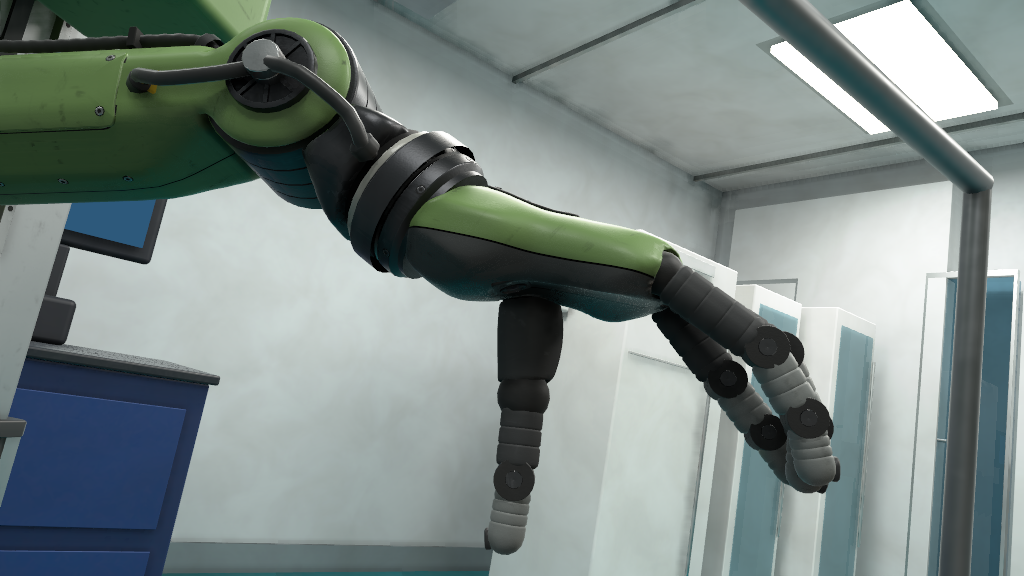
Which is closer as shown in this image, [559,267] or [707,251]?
[559,267]

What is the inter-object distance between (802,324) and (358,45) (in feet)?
10.228

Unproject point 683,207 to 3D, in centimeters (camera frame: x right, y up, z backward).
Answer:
(143.9, 67.6, -563.8)

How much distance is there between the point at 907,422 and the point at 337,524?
137.23 inches

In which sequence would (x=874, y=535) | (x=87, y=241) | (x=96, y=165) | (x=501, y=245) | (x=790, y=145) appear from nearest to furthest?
(x=501, y=245)
(x=96, y=165)
(x=87, y=241)
(x=874, y=535)
(x=790, y=145)

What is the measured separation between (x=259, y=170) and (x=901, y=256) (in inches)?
194.78

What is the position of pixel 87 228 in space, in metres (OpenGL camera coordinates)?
(-1.401, 0.196, -2.217)

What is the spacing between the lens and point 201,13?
539mm

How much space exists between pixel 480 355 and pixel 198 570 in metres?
1.941

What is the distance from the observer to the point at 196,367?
3302 millimetres

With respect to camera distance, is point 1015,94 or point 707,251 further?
point 707,251

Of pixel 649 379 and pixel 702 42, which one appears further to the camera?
pixel 702 42

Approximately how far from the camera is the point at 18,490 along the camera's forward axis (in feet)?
5.617

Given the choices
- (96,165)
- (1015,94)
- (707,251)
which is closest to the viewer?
(96,165)

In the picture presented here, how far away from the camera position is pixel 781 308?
3.903 metres

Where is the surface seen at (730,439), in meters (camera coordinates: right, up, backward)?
(1.185, -0.821, -3.642)

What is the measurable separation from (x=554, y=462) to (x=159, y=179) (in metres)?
3.017

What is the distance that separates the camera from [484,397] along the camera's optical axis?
14.258 ft

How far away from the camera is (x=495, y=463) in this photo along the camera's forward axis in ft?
14.384

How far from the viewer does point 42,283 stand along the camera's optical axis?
0.652m

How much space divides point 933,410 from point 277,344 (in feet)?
12.661

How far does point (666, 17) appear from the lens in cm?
354.1

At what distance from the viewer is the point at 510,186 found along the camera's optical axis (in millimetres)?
4524
